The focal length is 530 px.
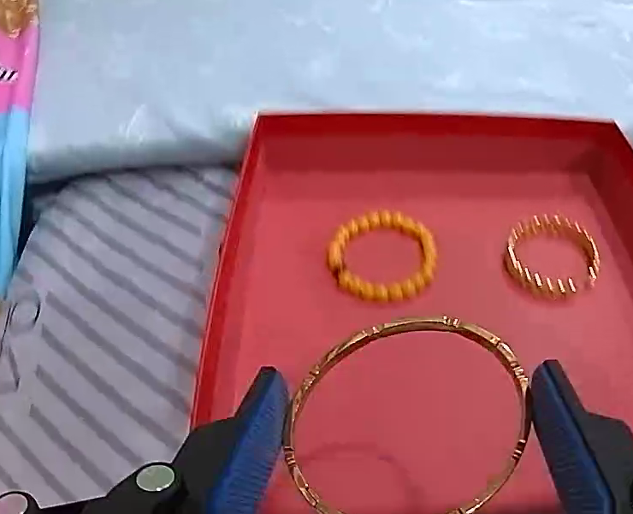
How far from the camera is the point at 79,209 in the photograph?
34.3cm

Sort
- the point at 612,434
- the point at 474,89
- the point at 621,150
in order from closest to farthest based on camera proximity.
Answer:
the point at 612,434
the point at 621,150
the point at 474,89

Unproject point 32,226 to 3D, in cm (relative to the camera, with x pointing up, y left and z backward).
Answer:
(2.0, 21.1, -34.8)

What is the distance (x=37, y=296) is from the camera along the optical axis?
29.3 cm

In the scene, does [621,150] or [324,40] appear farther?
[324,40]

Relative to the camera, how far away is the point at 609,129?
30.4 centimetres

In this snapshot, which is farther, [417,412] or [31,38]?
[31,38]

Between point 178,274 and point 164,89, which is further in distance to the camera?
point 164,89

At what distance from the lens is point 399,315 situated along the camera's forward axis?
27.0 cm

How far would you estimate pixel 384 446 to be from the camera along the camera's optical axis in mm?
223

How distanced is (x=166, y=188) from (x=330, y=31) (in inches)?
7.84

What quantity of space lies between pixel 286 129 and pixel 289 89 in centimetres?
5.3

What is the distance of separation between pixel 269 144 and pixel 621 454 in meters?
0.287

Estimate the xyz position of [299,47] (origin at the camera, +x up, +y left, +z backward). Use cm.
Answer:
(16.9, 1.7, -40.4)

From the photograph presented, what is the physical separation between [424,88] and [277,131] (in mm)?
116

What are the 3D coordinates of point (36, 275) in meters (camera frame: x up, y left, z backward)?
(-0.013, 0.181, -0.304)

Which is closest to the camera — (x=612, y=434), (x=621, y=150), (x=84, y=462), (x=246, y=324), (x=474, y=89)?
(x=612, y=434)

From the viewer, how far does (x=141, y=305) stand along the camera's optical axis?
28.5 centimetres

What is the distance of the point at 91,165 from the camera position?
1.135ft

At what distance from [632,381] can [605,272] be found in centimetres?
7.6

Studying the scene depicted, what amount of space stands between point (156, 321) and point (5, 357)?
9.8 centimetres

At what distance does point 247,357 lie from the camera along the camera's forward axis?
25.8 cm

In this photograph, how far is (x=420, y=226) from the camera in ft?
1.003
